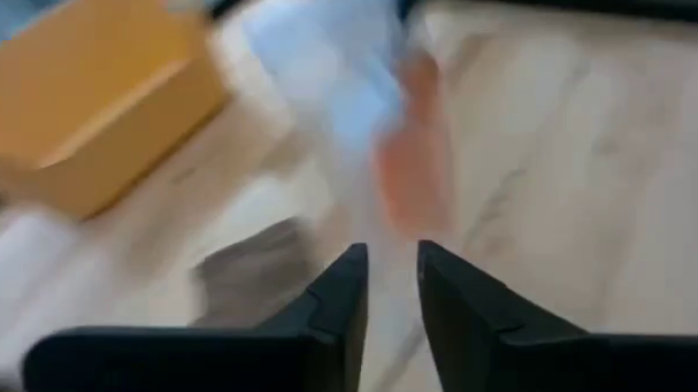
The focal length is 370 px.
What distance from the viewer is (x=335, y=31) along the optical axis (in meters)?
0.484

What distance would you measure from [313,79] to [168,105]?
0.158 meters

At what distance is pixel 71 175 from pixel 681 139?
516 millimetres

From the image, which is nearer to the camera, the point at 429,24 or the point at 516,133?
the point at 516,133

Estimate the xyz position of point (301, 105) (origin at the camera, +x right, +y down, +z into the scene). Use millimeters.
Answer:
(-52, -100, 412)

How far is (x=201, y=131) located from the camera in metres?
0.427

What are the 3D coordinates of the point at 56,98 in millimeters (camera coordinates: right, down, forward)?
(-351, -117, 447)

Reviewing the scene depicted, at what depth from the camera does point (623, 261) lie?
0.243 meters

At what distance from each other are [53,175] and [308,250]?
0.778 feet

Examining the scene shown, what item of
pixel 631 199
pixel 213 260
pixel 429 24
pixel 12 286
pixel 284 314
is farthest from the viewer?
pixel 429 24

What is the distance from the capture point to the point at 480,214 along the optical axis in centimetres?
28.7

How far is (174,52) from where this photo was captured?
1.596ft

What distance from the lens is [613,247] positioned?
0.249 m

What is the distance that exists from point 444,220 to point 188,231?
0.230m

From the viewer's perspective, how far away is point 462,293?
7.1 cm

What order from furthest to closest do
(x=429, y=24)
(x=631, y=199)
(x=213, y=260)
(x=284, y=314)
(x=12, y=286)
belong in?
(x=429, y=24) > (x=12, y=286) > (x=213, y=260) > (x=631, y=199) > (x=284, y=314)

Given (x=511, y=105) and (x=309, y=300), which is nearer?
(x=309, y=300)

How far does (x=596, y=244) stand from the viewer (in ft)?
0.832

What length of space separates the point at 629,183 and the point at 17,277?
0.545 meters

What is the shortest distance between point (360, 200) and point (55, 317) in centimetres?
28.2

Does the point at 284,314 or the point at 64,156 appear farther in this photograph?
the point at 64,156

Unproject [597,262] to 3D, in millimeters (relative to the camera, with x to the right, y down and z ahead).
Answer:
(167, 45, 246)

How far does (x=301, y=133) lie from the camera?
15.21 inches
